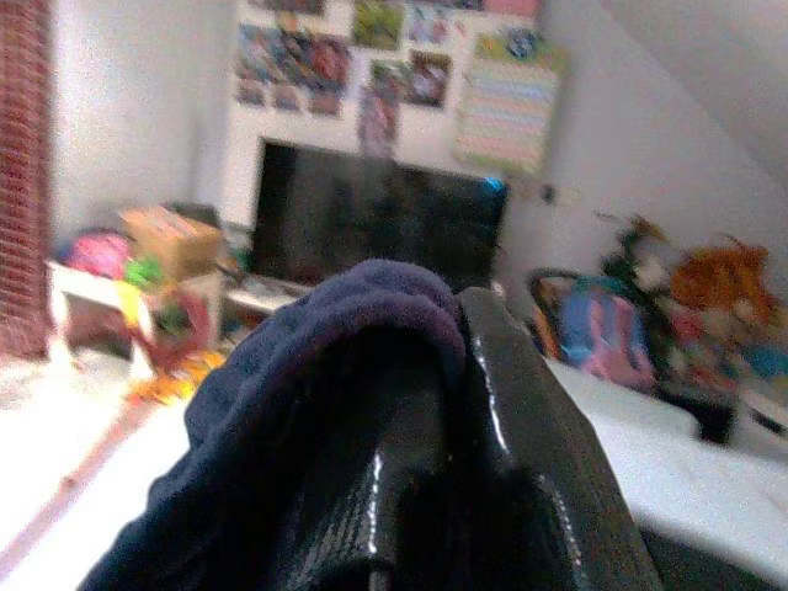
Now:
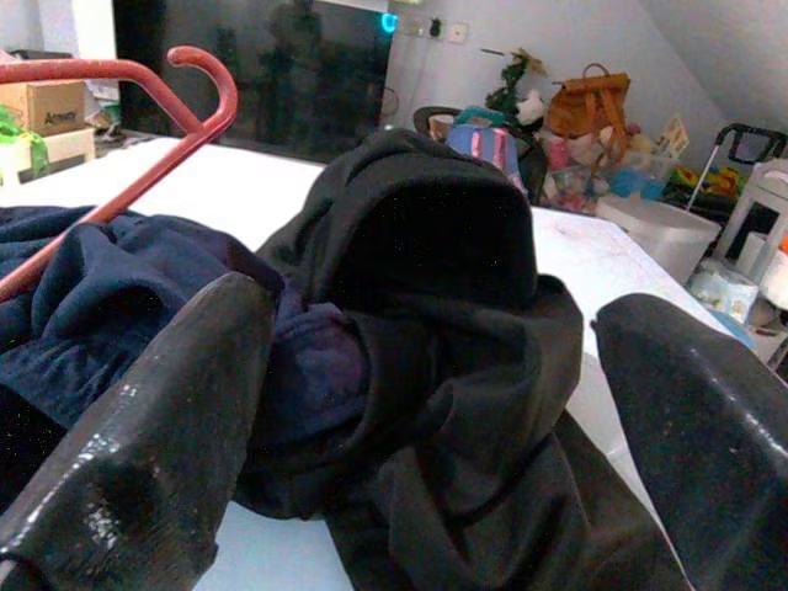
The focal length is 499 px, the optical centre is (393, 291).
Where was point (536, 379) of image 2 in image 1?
out of view
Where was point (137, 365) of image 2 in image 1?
on the gripper
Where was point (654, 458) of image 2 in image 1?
on the gripper
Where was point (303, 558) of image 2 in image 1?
out of view
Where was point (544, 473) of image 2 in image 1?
out of view
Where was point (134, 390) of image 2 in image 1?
on the gripper
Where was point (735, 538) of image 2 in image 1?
on the gripper
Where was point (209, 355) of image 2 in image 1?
on the gripper
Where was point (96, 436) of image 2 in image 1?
on the gripper
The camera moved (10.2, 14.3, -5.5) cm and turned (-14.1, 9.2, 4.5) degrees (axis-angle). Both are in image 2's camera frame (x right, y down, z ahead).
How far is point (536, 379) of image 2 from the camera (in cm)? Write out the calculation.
Same point in image 1: out of view, so can't triangulate
Depth: about 19.8 cm
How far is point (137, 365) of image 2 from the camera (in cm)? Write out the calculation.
Same point in image 1: it moves with the camera, so can't triangulate
Depth: about 6.8 cm
